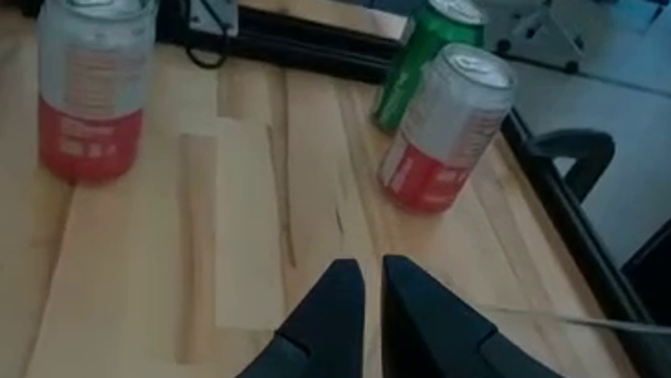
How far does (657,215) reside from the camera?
2442 millimetres

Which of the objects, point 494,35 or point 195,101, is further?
point 494,35

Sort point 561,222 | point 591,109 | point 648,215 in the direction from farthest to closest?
1. point 591,109
2. point 648,215
3. point 561,222

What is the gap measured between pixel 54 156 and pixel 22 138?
0.161 feet

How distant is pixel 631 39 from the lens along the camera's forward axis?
3.976 meters

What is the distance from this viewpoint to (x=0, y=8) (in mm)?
499

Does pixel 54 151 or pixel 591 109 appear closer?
pixel 54 151

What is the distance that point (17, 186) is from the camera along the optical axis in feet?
1.197

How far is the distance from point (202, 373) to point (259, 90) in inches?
11.42

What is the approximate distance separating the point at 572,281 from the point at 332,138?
0.224 meters

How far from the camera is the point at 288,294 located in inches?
14.74

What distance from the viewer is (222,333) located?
33.7 centimetres

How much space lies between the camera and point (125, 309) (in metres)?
0.327

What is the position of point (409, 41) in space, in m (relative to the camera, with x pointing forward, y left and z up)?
(0.502, -0.061, 0.124)

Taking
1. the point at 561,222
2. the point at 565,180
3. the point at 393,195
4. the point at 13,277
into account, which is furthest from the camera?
the point at 565,180

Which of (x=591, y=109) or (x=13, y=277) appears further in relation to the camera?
(x=591, y=109)

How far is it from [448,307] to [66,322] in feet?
0.923

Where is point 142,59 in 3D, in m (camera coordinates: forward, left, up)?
(0.342, 0.114, 0.076)

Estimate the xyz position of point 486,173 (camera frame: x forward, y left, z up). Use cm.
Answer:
(55.5, -13.8, 1.5)

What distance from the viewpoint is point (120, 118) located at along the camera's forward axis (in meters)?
0.356

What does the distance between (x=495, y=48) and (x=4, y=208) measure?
3.164 m

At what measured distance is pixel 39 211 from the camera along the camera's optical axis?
356mm

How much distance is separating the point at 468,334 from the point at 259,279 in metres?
0.311
